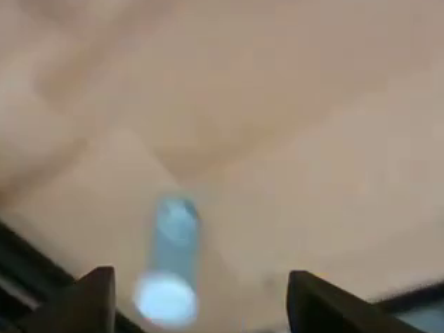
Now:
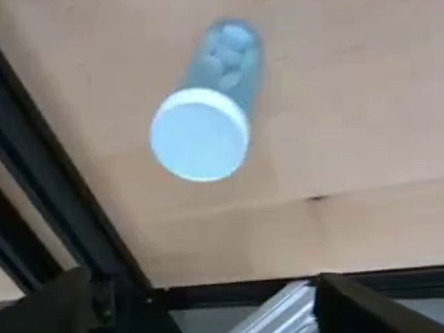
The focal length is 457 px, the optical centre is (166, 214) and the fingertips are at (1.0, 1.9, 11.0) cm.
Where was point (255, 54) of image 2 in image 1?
[190, 218]
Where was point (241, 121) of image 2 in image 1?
[186, 292]
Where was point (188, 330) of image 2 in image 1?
out of view
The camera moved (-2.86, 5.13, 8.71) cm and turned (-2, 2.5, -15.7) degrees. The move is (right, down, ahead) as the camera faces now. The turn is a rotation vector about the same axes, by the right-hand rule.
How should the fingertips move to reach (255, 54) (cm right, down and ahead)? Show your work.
Match in image 1: (190, 218)
Lens distortion: small
Corrected for the turn = (190, 218) rotated by (2, -2.5, 15.7) degrees = (170, 206)
Shift in y = 206 − 54 = 152 px
Pixels from centre = 206 − 214 = -8 px
Depth = (focal length × move down − pixels from centre × move ahead) ÷ shift = (457 × 5.13 − (-8) × 8.71) ÷ 152 = (2344.41 − (-69.68)) ÷ 152 = 2414.09 ÷ 152 = 15.9 cm
Right of the camera = (x − centre x) × depth ÷ focal length = (255 − 166) × 15.9 ÷ 457 = 3.1 cm
Down from the camera = (y − centre y) × depth ÷ focal length = (54 − 214) × 15.9 ÷ 457 = -5.6 cm
Offset = (right, down, depth) − fingertips = (3.1, -5.6, 15.9) − (1.0, 1.9, 11.0) = (2.1, -7.5, 4.9) cm
Would closing now pinch that exact spot? no
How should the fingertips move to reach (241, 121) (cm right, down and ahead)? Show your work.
Match in image 1: (186, 292)
Lens distortion: small
Corrected for the turn = (186, 292) rotated by (2, -2.5, 15.7) degrees = (147, 276)
Shift in y = 276 − 121 = 155 px
Pixels from centre = 276 − 214 = 62 px
Depth = (focal length × move down − pixels from centre × move ahead) ÷ shift = (457 × 5.13 − 62 × 8.71) ÷ 155 = (2344.41 − 540.02) ÷ 155 = 1804.39 ÷ 155 = 11.6 cm
Right of the camera = (x − centre x) × depth ÷ focal length = (241 − 166) × 11.6 ÷ 457 = 1.9 cm
Down from the camera = (y − centre y) × depth ÷ focal length = (121 − 214) × 11.6 ÷ 457 = -2.4 cm
Offset = (right, down, depth) − fingertips = (1.9, -2.4, 11.6) − (1.0, 1.9, 11.0) = (0.9, -4.3, 0.6) cm
Would closing now pinch that exact spot? no
